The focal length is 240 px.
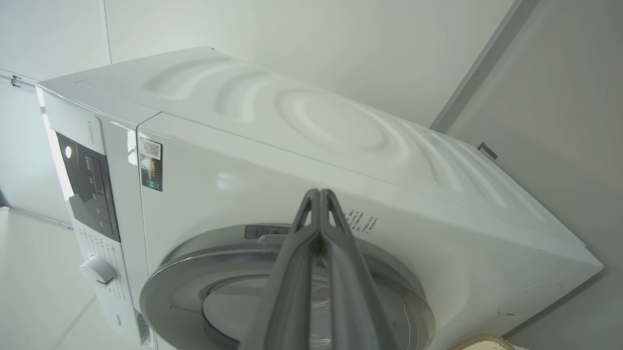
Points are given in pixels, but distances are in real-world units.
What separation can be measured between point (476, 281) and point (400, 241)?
0.134 m

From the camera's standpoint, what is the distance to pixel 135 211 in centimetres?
30.9

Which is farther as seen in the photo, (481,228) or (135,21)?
(135,21)

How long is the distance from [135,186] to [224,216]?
112mm

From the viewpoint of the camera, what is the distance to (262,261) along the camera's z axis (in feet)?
0.958

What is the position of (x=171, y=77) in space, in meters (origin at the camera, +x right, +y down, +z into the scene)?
(-0.220, -0.183, 0.373)

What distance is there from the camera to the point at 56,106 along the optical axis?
0.252 m

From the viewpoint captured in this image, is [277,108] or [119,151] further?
[277,108]

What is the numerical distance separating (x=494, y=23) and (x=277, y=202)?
2.618 feet

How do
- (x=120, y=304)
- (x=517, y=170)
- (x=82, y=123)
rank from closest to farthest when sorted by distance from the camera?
(x=82, y=123), (x=120, y=304), (x=517, y=170)

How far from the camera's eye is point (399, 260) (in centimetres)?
31.4

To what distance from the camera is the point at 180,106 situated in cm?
31.1

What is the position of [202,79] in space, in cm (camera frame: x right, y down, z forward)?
(-18.3, -19.3, 40.1)

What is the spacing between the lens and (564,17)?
595 millimetres

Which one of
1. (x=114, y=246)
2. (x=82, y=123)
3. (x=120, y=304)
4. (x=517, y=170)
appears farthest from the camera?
(x=517, y=170)

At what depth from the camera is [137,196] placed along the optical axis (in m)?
0.296

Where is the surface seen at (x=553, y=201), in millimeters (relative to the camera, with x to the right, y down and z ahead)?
(515, 20, 482)

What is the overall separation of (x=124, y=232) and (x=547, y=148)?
2.826 ft

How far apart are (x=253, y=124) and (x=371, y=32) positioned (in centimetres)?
56.4

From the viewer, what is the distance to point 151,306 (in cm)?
34.6

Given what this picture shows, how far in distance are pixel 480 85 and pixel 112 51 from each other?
120.9 centimetres

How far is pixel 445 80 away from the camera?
2.355 feet

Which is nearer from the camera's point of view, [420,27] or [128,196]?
[128,196]
